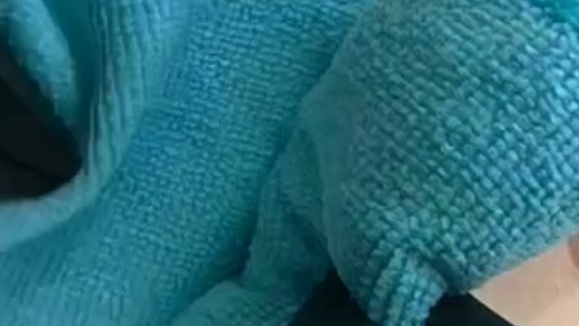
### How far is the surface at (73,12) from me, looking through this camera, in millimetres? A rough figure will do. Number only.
106

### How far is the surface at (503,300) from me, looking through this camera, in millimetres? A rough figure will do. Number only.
143

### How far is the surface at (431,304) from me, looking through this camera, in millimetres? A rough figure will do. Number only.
82

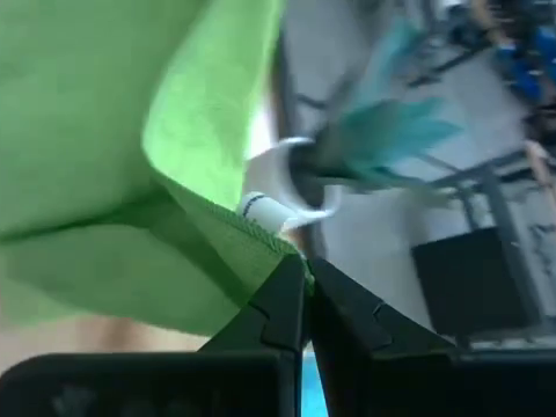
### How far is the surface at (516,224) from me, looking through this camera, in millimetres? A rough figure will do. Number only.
2503

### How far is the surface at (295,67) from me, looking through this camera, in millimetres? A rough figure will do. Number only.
2382

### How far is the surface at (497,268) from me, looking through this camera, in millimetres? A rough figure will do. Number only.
2216

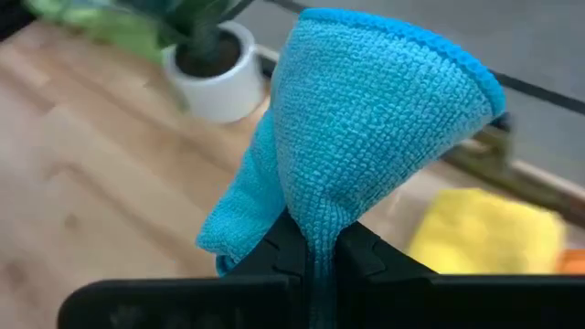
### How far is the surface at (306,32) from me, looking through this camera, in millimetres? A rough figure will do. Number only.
93

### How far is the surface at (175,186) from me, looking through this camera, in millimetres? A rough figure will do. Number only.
330

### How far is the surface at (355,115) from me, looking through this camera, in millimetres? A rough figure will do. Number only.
80

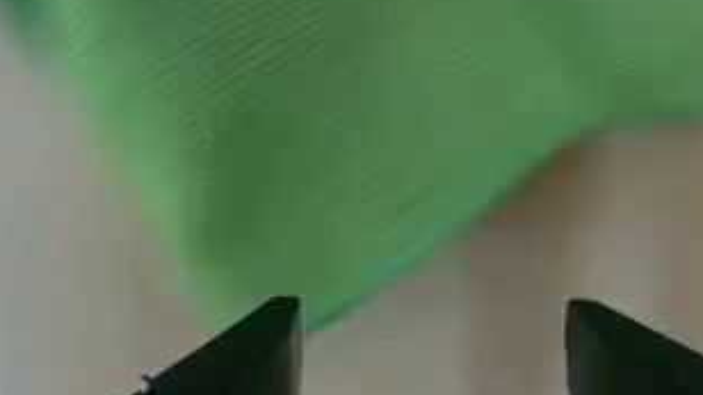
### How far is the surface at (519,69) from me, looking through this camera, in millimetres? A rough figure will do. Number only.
149

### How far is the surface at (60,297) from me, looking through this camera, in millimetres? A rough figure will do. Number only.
187

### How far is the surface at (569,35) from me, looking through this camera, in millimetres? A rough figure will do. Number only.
149

